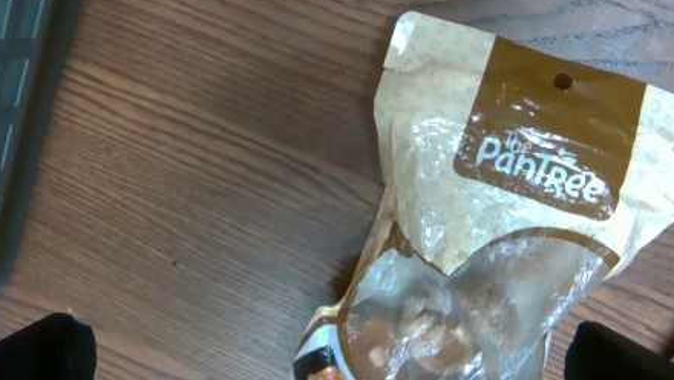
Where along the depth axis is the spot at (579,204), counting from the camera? 8.5 inches.
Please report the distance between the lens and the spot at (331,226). 11.1 inches.
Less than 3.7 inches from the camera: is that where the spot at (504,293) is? No.
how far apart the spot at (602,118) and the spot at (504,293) 3.5 inches.
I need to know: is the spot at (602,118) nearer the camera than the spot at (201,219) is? Yes.
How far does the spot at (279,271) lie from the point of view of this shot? 11.6 inches.
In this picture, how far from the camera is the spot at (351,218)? 11.0 inches.
